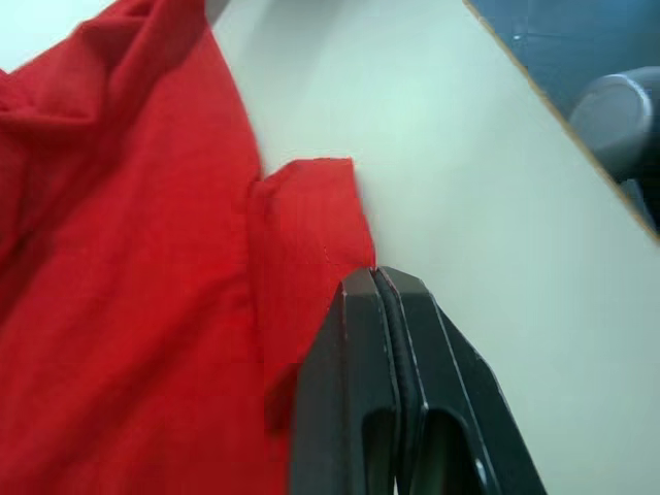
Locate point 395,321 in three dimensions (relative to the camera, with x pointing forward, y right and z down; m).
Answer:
(0.068, 0.011, 0.012)

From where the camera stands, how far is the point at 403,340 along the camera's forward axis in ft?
0.21

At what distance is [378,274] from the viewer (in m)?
0.09

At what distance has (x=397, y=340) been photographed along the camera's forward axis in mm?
65

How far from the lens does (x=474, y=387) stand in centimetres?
6.0

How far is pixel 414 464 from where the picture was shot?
60 millimetres

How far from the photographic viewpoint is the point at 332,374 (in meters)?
0.06

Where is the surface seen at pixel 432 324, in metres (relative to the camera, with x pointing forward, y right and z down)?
(0.068, 0.017, 0.013)

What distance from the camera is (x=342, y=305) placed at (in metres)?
0.07

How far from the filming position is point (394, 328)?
0.220ft

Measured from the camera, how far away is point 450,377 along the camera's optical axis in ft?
0.20

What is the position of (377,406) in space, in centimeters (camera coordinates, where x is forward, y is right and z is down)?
(5.6, 0.7, 2.2)

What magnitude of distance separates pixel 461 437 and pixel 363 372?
0.02 m
